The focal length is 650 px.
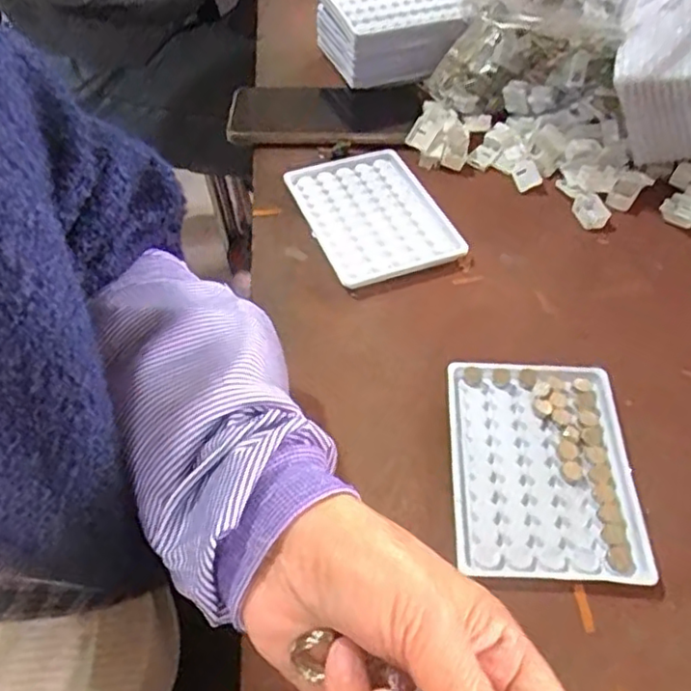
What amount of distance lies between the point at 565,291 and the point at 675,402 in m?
0.105

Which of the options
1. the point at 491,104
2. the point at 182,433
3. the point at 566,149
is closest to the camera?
the point at 182,433

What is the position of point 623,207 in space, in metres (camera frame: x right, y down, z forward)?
(0.217, -0.108, 0.505)

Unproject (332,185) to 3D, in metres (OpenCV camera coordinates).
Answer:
(-0.010, -0.126, 0.509)

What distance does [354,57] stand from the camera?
1.912 ft

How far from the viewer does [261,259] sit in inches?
18.57

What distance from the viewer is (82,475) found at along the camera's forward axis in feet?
0.829

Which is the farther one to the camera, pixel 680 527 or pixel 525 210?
pixel 525 210

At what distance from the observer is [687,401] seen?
0.389 m

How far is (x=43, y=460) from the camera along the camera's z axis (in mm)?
243

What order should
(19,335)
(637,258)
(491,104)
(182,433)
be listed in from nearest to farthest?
1. (19,335)
2. (182,433)
3. (637,258)
4. (491,104)

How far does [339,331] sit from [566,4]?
0.305 metres

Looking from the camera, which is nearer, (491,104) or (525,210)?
(525,210)

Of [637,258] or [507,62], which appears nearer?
[637,258]

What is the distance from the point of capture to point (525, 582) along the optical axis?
0.311 m

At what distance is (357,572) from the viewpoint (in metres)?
0.221

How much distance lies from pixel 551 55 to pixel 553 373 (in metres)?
0.272

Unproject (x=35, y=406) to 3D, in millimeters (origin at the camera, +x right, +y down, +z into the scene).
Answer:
(-114, 22, 237)

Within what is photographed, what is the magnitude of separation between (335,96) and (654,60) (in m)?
0.299

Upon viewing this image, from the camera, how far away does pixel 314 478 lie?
0.247 meters

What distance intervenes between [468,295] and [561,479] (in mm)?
152

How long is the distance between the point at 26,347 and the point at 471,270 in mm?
313

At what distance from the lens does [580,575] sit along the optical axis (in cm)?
31.4
